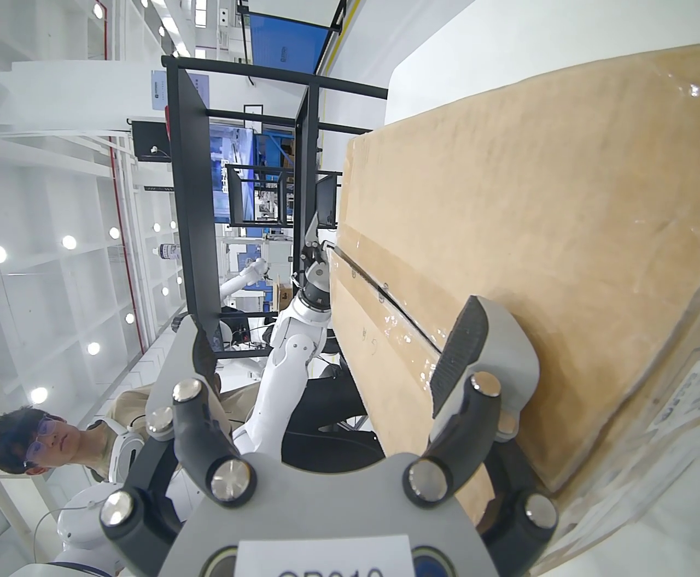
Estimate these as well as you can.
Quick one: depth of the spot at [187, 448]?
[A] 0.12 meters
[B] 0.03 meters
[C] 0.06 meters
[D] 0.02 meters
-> C
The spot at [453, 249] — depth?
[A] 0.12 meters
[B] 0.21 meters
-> A
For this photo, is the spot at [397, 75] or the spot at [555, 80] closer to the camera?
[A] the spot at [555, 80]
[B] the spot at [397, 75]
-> A
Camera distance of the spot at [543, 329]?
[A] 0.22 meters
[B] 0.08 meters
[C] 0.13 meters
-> B
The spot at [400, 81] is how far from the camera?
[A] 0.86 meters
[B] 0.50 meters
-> B
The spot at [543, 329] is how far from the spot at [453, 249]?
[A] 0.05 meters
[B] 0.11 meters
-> A
